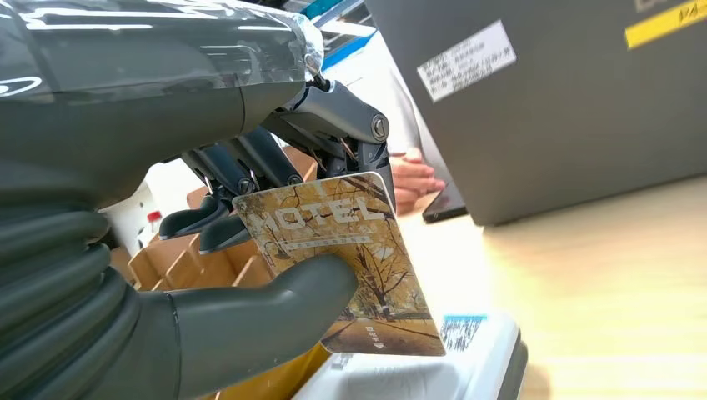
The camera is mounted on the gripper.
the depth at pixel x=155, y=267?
0.33 meters

